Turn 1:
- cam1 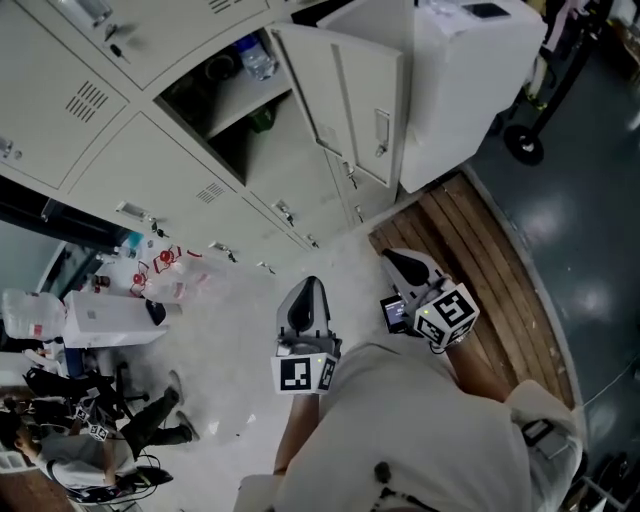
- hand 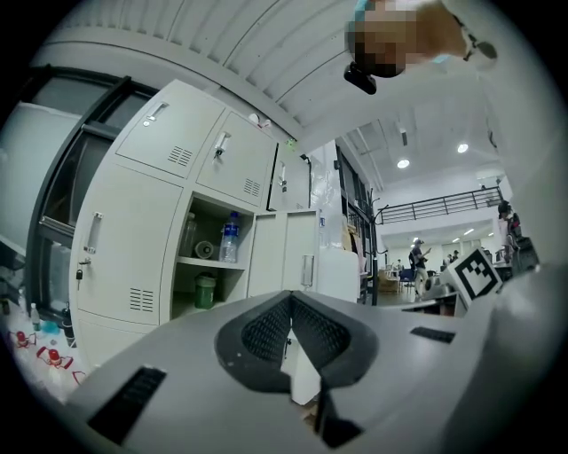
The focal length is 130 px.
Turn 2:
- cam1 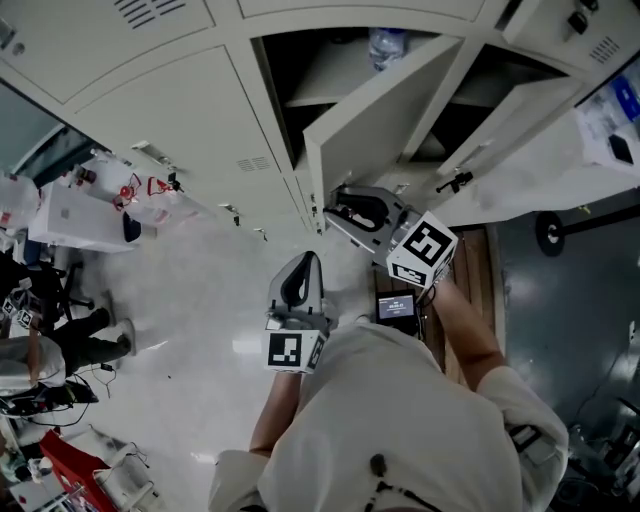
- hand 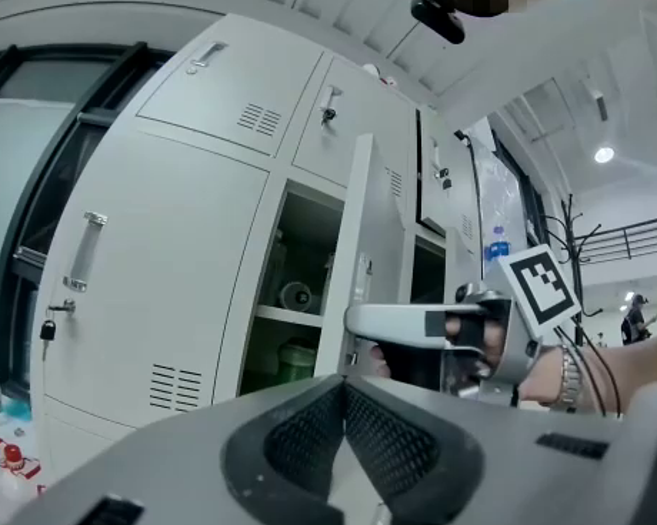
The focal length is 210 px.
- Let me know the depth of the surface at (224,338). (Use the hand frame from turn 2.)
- 26.5 cm
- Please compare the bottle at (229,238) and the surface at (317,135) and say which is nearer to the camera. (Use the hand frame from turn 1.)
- the bottle at (229,238)
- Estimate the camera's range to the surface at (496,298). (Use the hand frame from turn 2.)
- 12.8 cm
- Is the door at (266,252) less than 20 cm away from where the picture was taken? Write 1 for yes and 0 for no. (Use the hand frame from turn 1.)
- 0
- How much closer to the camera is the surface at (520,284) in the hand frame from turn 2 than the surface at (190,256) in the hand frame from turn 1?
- 35.2 cm
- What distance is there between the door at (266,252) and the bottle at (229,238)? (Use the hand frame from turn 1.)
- 20.6 cm
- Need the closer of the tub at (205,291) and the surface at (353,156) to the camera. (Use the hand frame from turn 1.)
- the tub at (205,291)
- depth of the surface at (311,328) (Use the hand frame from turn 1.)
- 7.6 cm
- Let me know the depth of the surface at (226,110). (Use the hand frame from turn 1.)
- 47.4 cm
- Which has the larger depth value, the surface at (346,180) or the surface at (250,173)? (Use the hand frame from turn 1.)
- the surface at (346,180)
